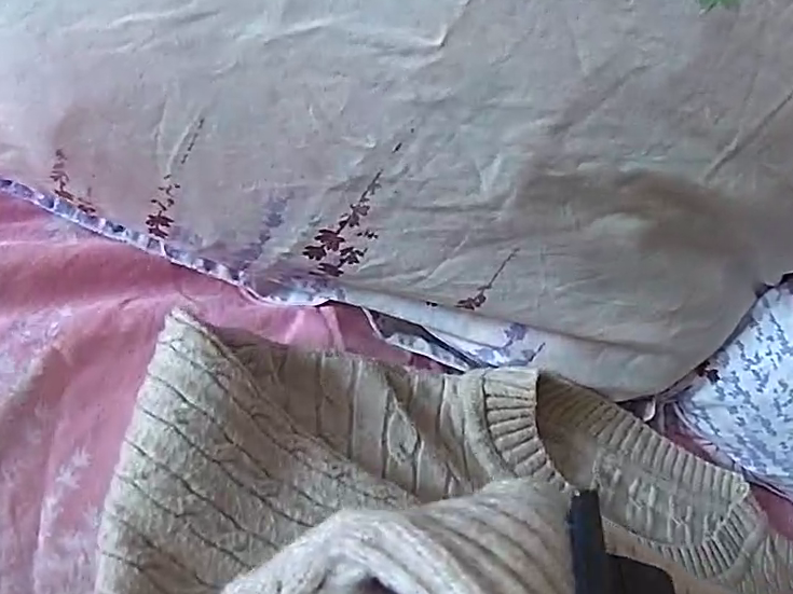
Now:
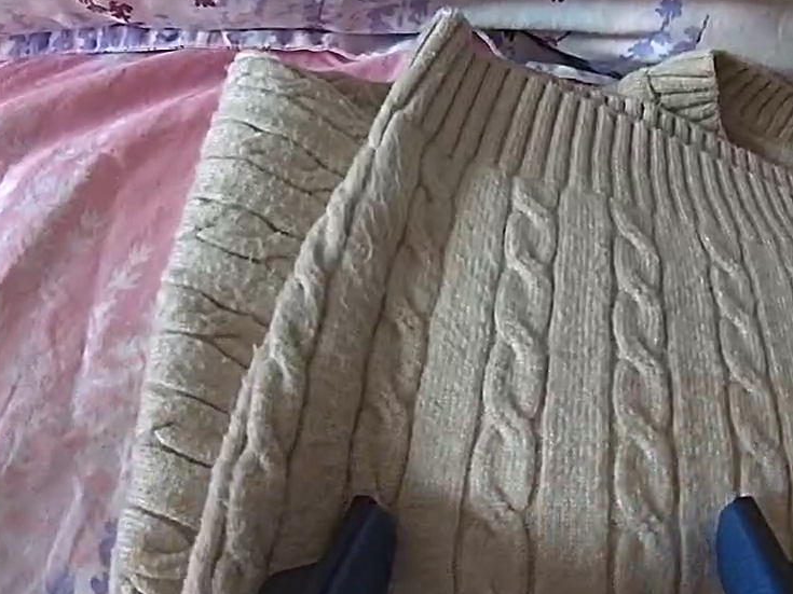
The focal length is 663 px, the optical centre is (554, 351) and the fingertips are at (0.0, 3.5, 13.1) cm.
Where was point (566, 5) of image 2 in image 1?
[436, 311]
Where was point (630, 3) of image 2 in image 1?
[486, 322]
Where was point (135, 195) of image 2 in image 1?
[78, 396]
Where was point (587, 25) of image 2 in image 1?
[448, 328]
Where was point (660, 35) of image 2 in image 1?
[502, 350]
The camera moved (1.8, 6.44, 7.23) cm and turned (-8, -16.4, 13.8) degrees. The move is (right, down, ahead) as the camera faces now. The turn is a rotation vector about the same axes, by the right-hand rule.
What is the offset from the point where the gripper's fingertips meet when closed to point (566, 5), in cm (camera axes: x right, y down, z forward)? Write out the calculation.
In image 1: (436, 311)
Lens distortion: too large to triangulate
Depth ≈ 20.2 cm
Right of the camera ≈ 0.4 cm
Down from the camera ≈ -11.7 cm
Offset = (right, down, depth) − fingertips = (0.4, -11.7, 20.2) − (0.0, 3.5, 13.1) = (0.4, -15.2, 7.1) cm
Between the fingers? no
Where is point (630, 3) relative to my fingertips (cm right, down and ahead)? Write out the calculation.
In image 1: (486, 322)
Lens distortion: too large to triangulate
Depth ≈ 20.1 cm
Right of the camera ≈ 2.6 cm
Down from the camera ≈ -11.7 cm
Offset = (right, down, depth) − fingertips = (2.6, -11.7, 20.1) − (0.0, 3.5, 13.1) = (2.6, -15.2, 7.0) cm
Between the fingers? no
